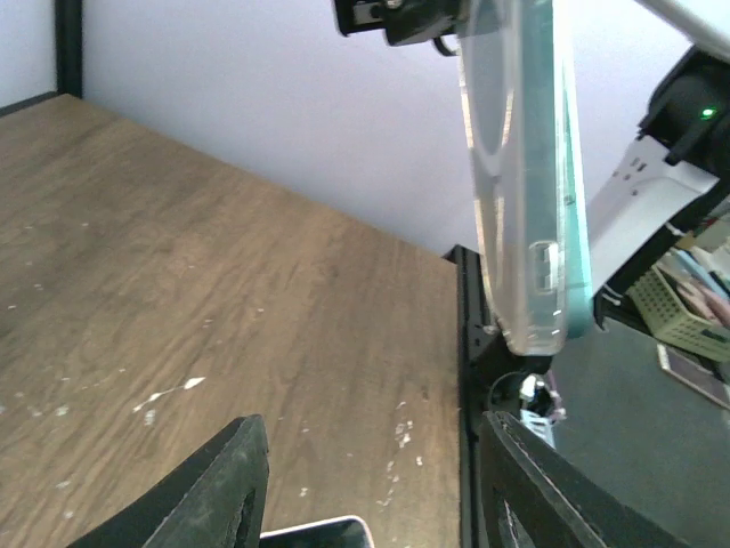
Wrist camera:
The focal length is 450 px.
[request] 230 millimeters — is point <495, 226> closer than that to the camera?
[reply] Yes
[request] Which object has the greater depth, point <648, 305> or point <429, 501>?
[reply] Point <648, 305>
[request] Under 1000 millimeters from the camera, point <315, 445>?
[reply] Yes
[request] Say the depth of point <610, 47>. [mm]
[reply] 614 millimeters
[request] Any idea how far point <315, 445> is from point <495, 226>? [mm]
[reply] 364 millimeters
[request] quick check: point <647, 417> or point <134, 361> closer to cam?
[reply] Point <134, 361>
